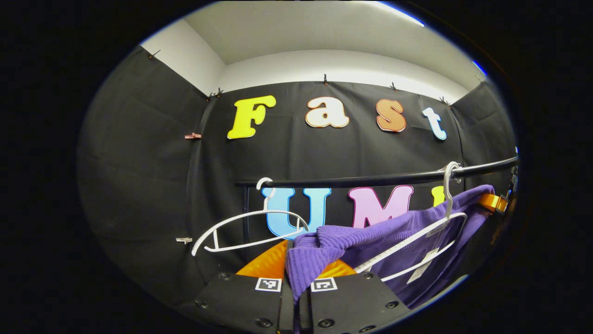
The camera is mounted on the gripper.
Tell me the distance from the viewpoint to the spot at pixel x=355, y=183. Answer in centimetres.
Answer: 22.5
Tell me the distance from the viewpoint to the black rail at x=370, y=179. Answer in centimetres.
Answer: 21.0
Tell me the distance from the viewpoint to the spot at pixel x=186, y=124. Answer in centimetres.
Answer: 78.1
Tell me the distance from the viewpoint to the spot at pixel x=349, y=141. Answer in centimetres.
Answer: 69.5
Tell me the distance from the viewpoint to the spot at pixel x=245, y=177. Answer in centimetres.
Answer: 76.9
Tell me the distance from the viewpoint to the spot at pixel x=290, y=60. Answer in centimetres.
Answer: 124.8
